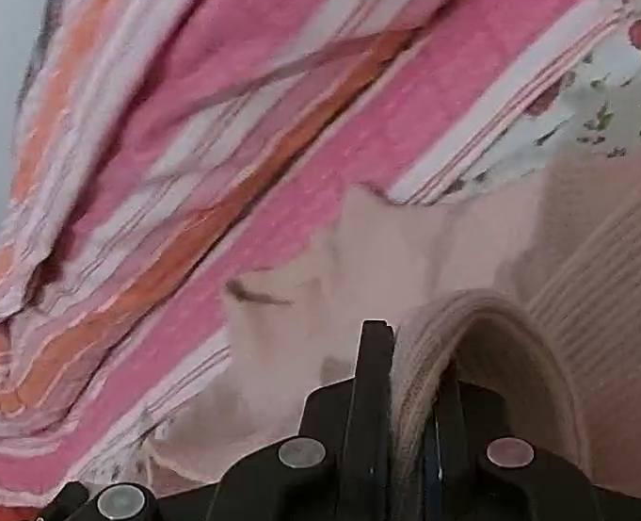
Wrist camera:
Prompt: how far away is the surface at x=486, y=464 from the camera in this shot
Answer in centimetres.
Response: The camera is 7.6 centimetres from the surface at x=486, y=464.

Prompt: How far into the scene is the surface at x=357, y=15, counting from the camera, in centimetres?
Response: About 26.9 centimetres from the camera.

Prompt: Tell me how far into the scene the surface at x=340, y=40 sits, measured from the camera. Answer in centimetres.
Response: Close to 28.2 centimetres.

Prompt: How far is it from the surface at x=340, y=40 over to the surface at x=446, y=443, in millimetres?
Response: Somewhere around 244 millimetres.

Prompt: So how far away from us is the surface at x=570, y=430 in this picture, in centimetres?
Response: Estimated at 9.6 centimetres.

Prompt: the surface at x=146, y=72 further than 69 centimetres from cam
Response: no

